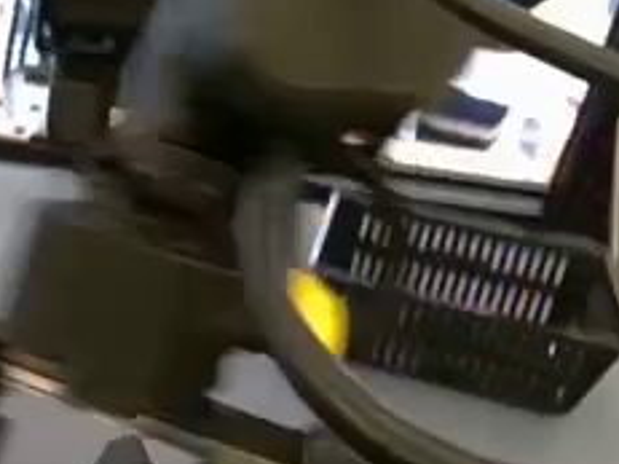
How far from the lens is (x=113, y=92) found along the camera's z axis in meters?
0.616

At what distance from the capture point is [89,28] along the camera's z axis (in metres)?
0.574

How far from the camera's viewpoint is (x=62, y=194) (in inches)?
22.85

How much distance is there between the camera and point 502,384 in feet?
1.480

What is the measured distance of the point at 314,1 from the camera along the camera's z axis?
0.195 metres

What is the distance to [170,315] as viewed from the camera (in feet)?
0.642

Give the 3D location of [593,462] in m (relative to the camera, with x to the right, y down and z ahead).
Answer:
(0.130, 0.109, 0.432)

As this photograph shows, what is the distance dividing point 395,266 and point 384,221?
0.091 feet

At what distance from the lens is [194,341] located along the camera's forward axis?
19.8 centimetres

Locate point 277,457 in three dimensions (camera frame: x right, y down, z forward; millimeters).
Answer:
(-9, 61, 234)

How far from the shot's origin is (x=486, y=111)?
3.353 m

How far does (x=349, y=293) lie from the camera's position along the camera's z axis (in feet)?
1.444

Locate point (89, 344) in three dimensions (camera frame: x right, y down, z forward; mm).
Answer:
(-52, 27, 201)
